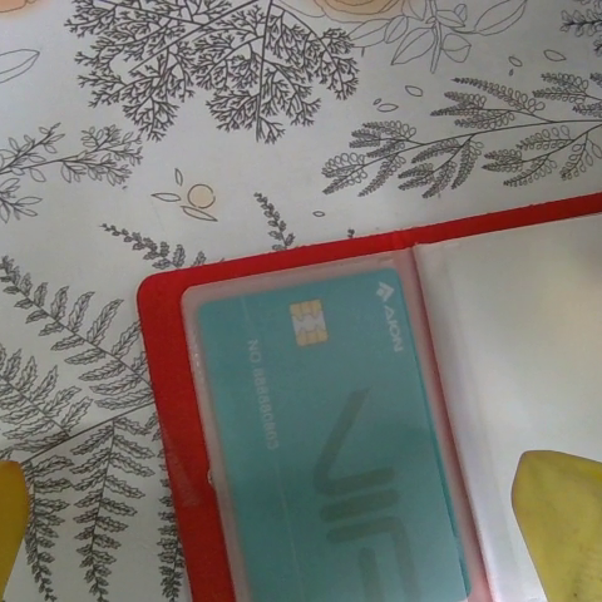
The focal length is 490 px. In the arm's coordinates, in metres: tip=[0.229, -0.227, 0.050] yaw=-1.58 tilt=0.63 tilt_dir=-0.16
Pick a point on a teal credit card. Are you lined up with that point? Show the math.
Teal credit card: at (335, 473)
Spot straight below the gripper: (257, 459)
Gap right in the image ≈ 0.019 m
Gap up in the image ≈ -0.004 m
Image right, in the arm's axes = (cos(yaw), sin(yaw)) = (cos(-1.58), sin(-1.58)) = (-0.009, -1.000)
Image up, in the arm's axes = (-sin(yaw), cos(yaw)) = (1.000, -0.009)
Move = gap right · image right + gap up · image up = 0.019 · (-0.009, -1.000) + (-0.004) · (1.000, -0.009) = (-0.004, -0.019) m
Target = tip + move = (0.229, -0.227) + (-0.004, -0.019) = (0.225, -0.246) m
Length of the move = √((-0.004)² + (-0.019)²) = 0.019 m
Lined up (within 0.02 m)? 0.019 < 0.02, so yes
